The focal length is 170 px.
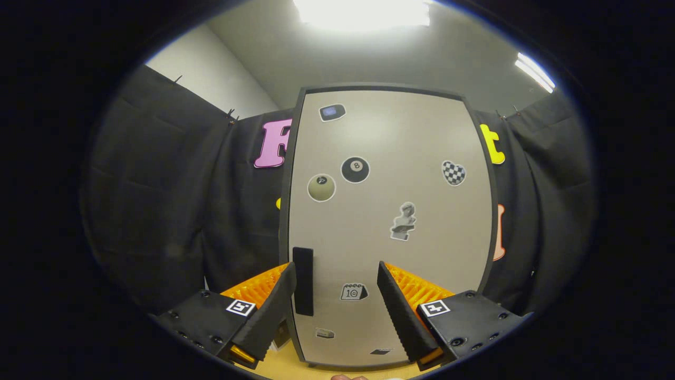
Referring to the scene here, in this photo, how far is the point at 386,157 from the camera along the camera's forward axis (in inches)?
10.35

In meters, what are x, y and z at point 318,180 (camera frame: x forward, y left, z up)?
(0.271, 0.036, 0.029)

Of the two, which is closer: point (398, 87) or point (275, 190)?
point (398, 87)

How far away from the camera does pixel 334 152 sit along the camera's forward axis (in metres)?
0.277

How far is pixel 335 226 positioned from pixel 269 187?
67.5 cm

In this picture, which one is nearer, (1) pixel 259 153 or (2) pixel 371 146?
(2) pixel 371 146

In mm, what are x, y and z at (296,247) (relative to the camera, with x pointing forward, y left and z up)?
(233, 66, -83)

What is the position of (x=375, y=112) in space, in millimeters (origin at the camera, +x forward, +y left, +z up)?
(280, -63, 178)

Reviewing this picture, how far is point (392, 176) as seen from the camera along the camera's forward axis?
256 millimetres

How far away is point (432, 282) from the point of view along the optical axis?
0.217 metres

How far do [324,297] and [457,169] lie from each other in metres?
0.328

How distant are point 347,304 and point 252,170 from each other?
2.874 feet

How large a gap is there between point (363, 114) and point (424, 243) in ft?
0.899

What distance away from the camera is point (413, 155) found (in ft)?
0.841

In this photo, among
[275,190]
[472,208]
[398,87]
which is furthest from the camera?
[275,190]

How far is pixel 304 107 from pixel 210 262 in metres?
1.032

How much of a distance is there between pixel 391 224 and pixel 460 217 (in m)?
0.119

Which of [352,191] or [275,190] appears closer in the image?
[352,191]

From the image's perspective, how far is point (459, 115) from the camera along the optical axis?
0.824 ft

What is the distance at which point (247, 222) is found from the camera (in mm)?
789

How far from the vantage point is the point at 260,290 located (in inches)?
3.49

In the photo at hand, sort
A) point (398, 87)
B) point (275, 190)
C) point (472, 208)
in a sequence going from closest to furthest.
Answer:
point (472, 208)
point (398, 87)
point (275, 190)

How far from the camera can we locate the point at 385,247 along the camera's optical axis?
0.239 meters
